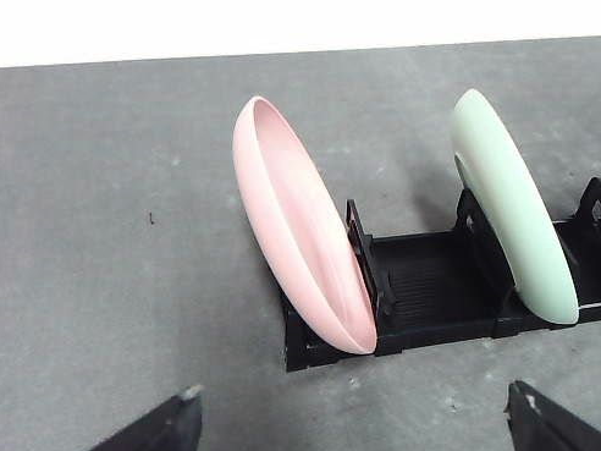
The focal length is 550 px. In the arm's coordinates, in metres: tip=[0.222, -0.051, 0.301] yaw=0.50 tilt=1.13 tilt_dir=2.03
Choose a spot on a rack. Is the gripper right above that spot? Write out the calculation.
Rack: at (440, 286)
Where the gripper would land: below the image
Gap right in the image ≈ 0.095 m
Gap up in the image ≈ 0.274 m
Image right, in the arm's axes = (cos(yaw), sin(yaw)) = (cos(0.50), sin(0.50)) = (0.878, 0.479)
Image up, in the arm's axes = (-sin(yaw), cos(yaw)) = (-0.479, 0.878)
Move = gap right × image right + gap up × image up = 0.095 × (0.878, 0.479) + 0.274 × (-0.479, 0.878) = (-0.048, 0.286) m
Target = tip + move = (0.222, -0.051) + (-0.048, 0.286) = (0.174, 0.235) m
Distance to move = √((-0.048)² + 0.286²) = 0.290 m
Lined up (within 0.02 m)? 0.290 ≥ 0.02, so no
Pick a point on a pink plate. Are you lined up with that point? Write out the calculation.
Pink plate: at (331, 276)
Where the gripper would land: below the image
Gap right in the image ≈ -0.004 m
Gap up in the image ≈ 0.226 m
Image right, in the arm's axes = (cos(yaw), sin(yaw)) = (cos(0.50), sin(0.50)) = (0.878, 0.479)
Image up, in the arm's axes = (-sin(yaw), cos(yaw)) = (-0.479, 0.878)
Move = gap right × image right + gap up × image up = -0.004 × (0.878, 0.479) + 0.226 × (-0.479, 0.878) = (-0.112, 0.197) m
Target = tip + move = (0.222, -0.051) + (-0.112, 0.197) = (0.110, 0.146) m
Distance to move = √((-0.112)² + 0.197²) = 0.227 m
Lined up (within 0.02 m)? 0.227 ≥ 0.02, so no
